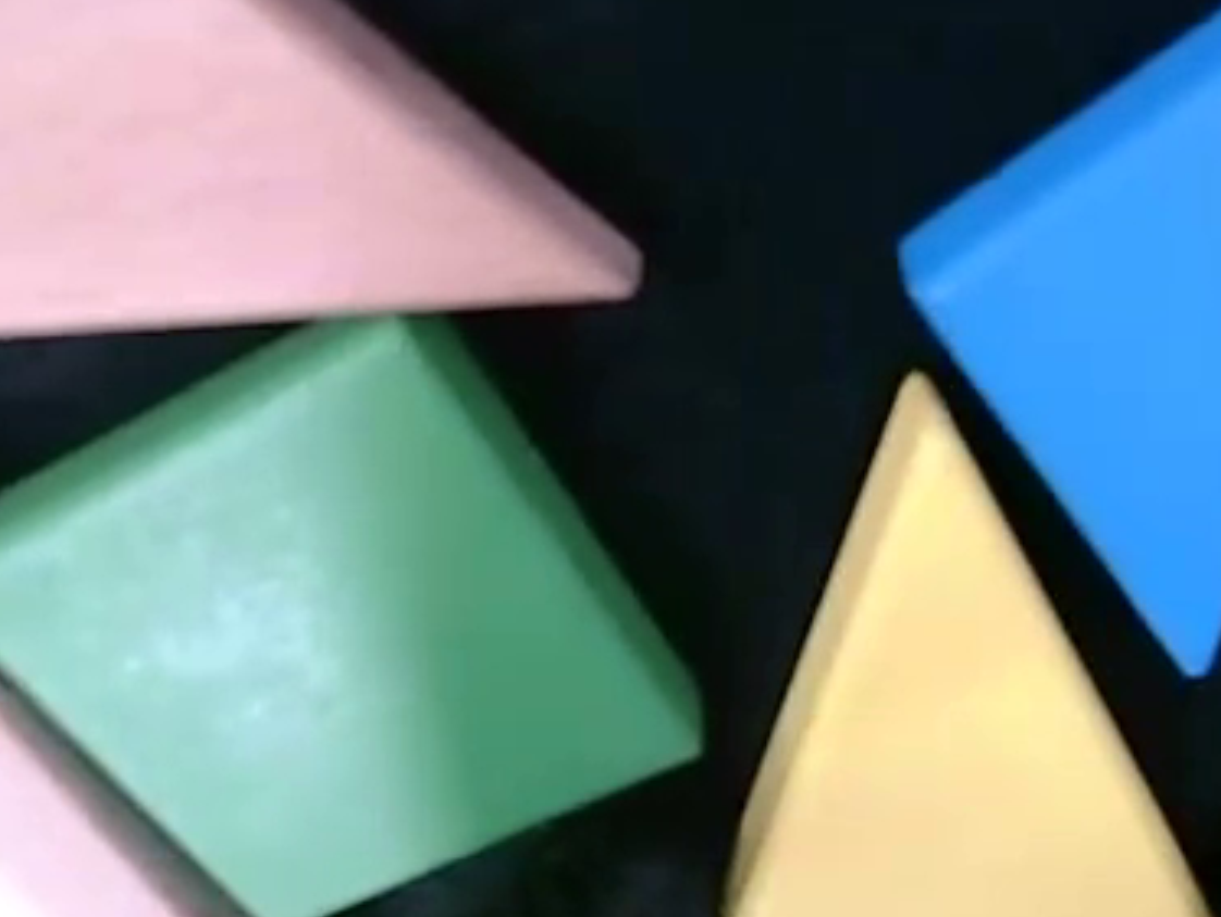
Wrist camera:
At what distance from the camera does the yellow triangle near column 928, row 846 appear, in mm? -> 105 mm
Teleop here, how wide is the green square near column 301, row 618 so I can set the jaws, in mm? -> 35 mm
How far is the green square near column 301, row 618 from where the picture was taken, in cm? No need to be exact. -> 9 cm
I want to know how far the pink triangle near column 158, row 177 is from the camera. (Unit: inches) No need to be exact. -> 3 in
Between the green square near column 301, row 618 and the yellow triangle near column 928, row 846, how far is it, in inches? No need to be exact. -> 2 in
